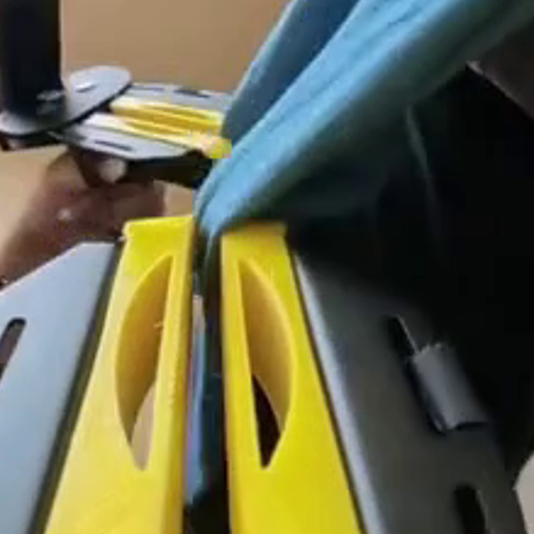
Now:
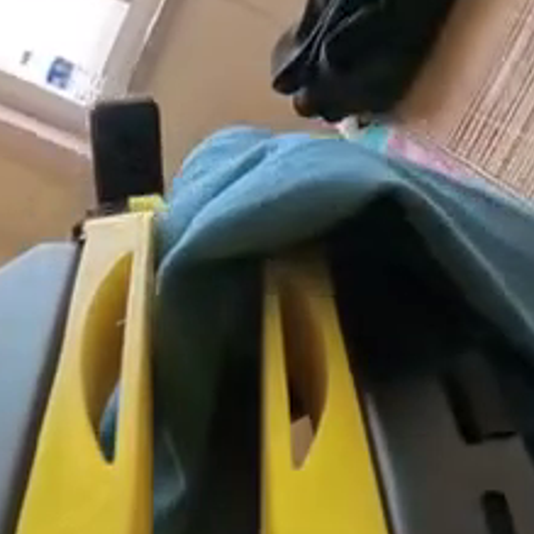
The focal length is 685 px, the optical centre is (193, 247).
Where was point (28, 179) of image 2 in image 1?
out of view
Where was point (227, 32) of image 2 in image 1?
out of view
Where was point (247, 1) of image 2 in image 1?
out of view
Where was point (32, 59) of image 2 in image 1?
out of view
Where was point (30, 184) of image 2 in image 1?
out of view
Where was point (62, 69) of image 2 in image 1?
out of view
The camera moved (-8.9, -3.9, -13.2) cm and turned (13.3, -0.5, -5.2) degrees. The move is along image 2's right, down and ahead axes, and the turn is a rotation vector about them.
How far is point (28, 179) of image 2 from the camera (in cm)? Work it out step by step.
Same point in image 1: out of view, so can't triangulate
Depth by eye ≈ 176.2 cm
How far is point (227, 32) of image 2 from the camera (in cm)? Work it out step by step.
Same point in image 1: out of view, so can't triangulate
Depth by eye ≈ 162.1 cm
